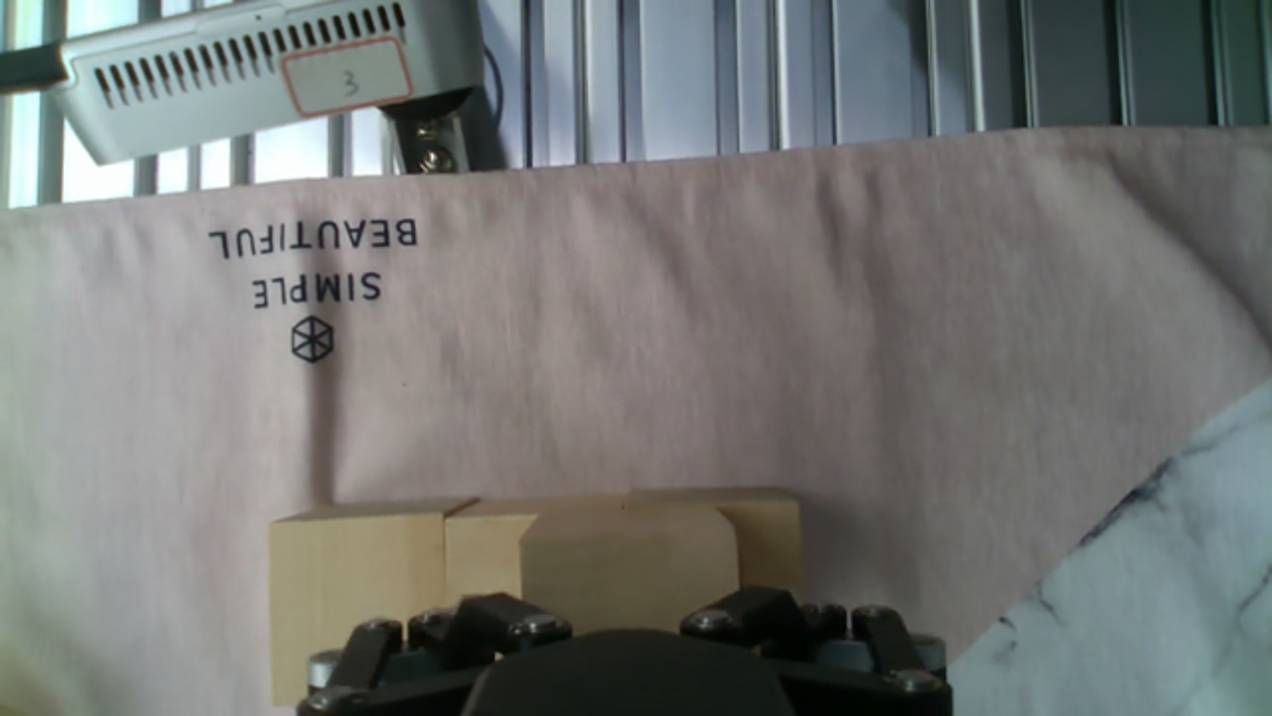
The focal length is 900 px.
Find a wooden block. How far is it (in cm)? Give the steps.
Position in the image: (354, 553)
Edge pixels: (272, 607), (444, 597)
Apparent span = √((444 - 272)² + (607 - 597)²) = 172 px
Real span ≈ 5.7 cm
Depth = focal length · real span / apparent span = 900 · 5.7 / 172 = 29.8 cm
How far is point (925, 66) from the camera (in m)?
0.37
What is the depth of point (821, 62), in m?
0.37
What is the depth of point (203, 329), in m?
0.36
